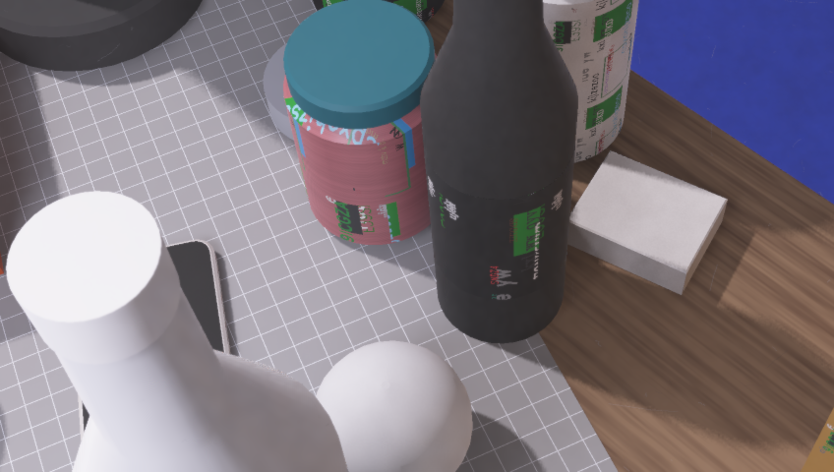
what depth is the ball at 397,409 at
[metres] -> ~0.472 m
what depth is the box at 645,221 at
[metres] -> ~0.567 m
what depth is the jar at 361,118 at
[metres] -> ~0.510 m
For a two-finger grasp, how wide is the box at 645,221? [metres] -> ~0.063 m
